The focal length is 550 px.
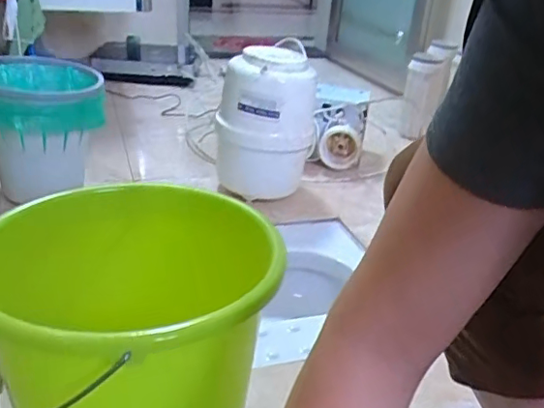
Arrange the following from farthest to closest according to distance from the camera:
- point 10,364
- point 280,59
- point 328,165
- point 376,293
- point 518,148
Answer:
point 328,165
point 280,59
point 10,364
point 376,293
point 518,148

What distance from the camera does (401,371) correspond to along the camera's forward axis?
13.38 inches

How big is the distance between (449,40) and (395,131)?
14.91 inches

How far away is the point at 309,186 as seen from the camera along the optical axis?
1438 millimetres

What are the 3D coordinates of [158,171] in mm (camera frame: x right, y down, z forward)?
(-298, -85, 1446)

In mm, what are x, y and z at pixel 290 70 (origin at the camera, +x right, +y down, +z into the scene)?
(43, -305, 1258)

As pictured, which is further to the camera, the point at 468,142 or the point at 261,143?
the point at 261,143

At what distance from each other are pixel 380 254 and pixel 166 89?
5.978ft

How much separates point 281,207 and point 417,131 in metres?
0.651

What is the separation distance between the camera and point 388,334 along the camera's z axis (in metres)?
0.333

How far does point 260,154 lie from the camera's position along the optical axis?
1262 mm

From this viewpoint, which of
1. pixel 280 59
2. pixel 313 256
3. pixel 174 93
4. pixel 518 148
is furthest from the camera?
pixel 174 93

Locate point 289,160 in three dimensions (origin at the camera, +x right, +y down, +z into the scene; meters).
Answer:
(0.043, -0.104, 1.336)

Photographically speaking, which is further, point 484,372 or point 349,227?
point 349,227

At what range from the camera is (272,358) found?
0.883 m

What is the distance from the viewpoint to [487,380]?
1.685 feet

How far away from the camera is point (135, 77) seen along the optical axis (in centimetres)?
207.3

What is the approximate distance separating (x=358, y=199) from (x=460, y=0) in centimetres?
102.1

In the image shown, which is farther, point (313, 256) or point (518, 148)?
point (313, 256)

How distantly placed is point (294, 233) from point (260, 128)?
9.69 inches

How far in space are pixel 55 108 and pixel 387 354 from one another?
899mm

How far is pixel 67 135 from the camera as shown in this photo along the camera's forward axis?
3.758ft

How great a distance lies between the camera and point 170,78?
2143 mm
